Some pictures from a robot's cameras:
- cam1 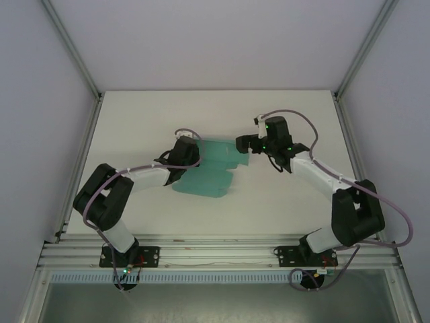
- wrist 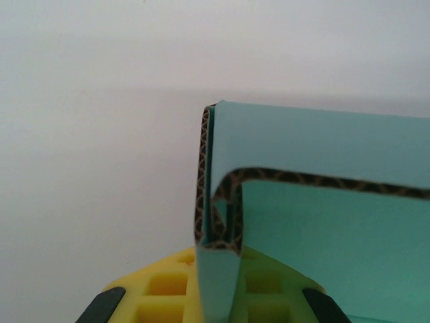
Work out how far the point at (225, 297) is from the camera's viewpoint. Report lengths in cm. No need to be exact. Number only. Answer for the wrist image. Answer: 6
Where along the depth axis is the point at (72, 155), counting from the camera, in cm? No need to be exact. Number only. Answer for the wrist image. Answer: 16
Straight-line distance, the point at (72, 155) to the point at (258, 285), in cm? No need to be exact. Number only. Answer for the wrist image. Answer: 14
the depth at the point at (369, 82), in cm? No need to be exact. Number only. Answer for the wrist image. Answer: 21
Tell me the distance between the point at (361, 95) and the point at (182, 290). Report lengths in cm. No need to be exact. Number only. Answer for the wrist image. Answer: 20
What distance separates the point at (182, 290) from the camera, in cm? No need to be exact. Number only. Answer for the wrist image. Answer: 7
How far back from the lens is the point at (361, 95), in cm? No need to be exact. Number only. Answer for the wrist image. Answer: 21
